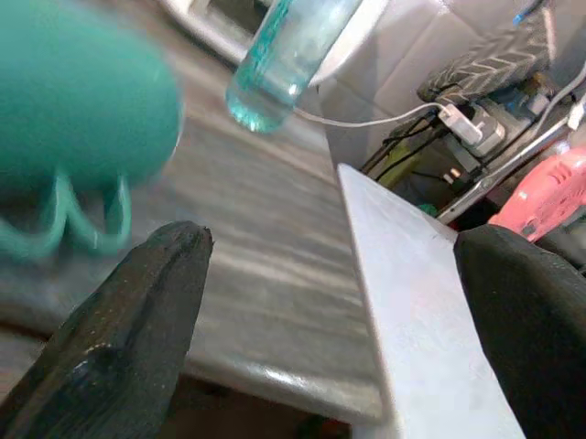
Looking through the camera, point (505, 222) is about 47.4 cm away.
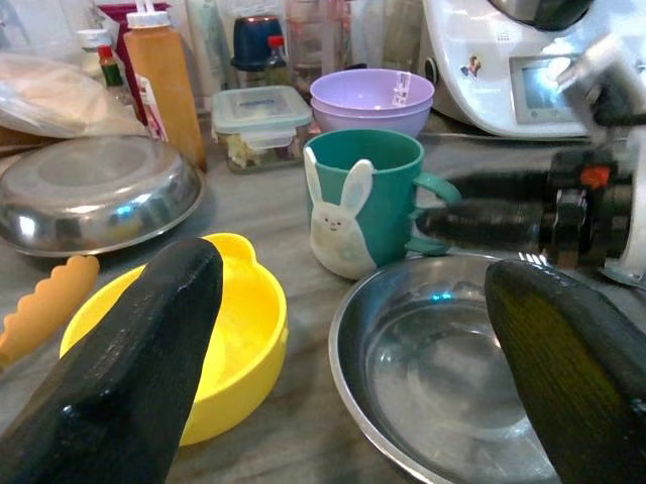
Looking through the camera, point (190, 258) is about 8.6 cm away.
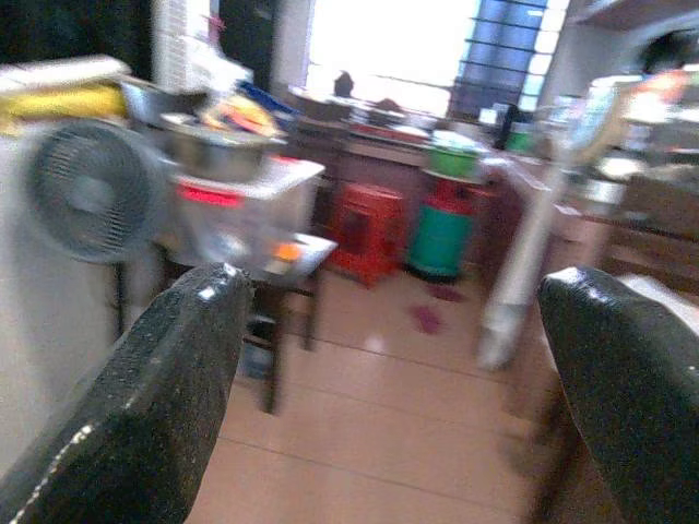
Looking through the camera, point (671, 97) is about 105.2 cm away.
